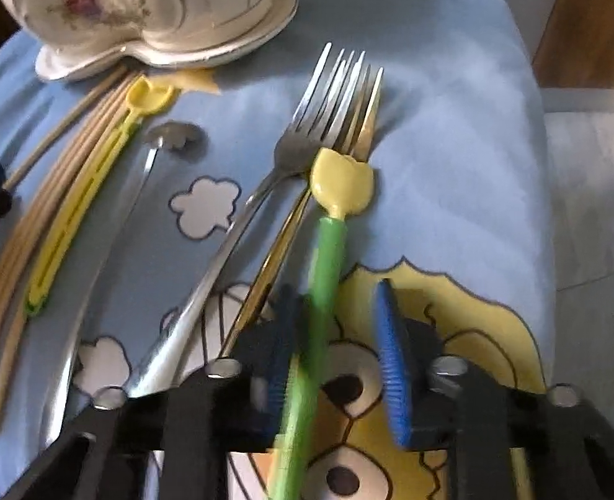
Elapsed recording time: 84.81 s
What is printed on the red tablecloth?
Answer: The tablecloth is actually blue, and it is printed with white clouds and a yellow cartoon character.
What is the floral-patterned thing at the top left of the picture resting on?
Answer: A white saucer-like dish
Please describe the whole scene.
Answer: Several utensils, including forks, thin wooden sticks and plastic pieces in yellow and green, are laid out on a table with a cartoon-print cloth. A floral ceramic piece sits at the back, and a black gripper with blue pads reaches in from the bottom. A pale floor shows on the right.
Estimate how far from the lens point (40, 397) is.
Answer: approximately 12.3 centimeters
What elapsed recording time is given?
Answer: The elapsed recording time is 84.81 s.
